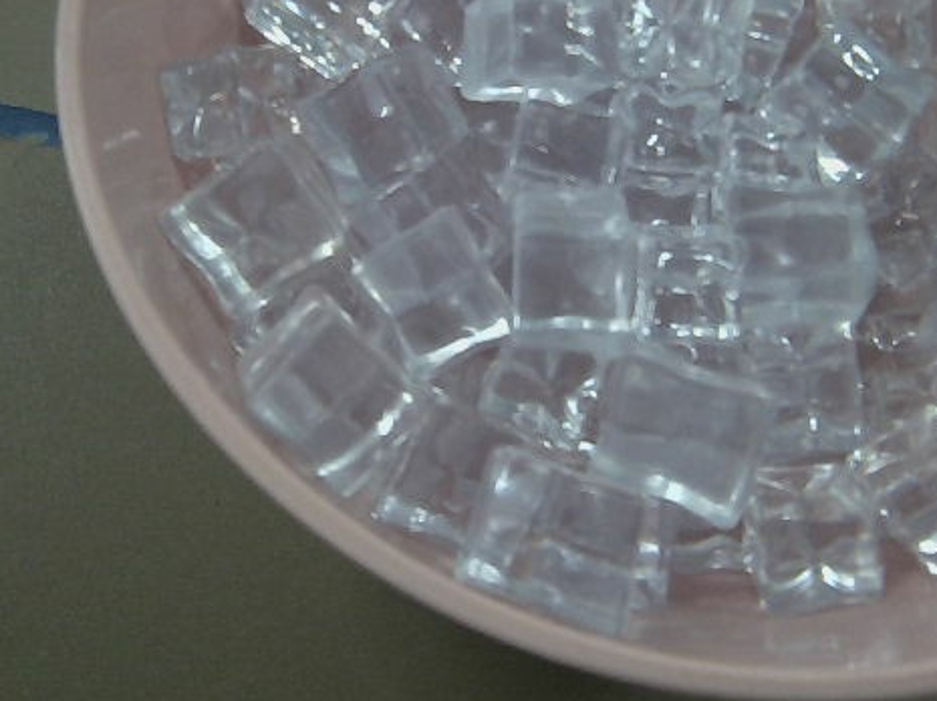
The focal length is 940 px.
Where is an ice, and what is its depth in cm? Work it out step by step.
Position in the image: (809, 518)
Opposite edges: (802, 467), (820, 609)
Span in the image = sqrt((820 - 802)**2 + (609 - 467)**2) = 143 px
True span ~ 2.2 cm
Distance from the camera = focal length * true span / span in the image = 940 * 2.2 / 143 = 14.5 cm
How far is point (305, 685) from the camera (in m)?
0.189
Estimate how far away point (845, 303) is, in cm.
16.8
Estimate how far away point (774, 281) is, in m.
0.169
